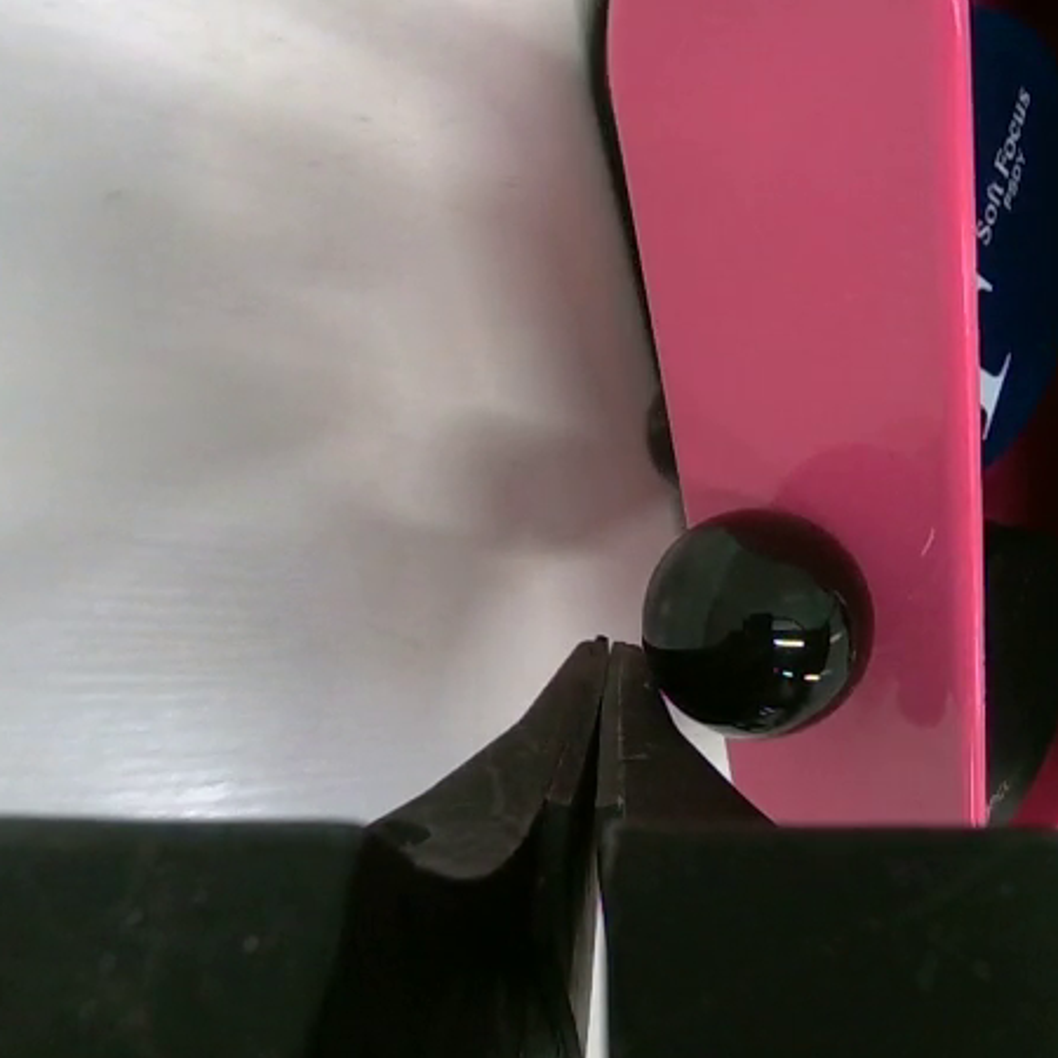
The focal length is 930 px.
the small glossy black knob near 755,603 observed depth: 0.117 metres
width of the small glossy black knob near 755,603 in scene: 0.031 metres
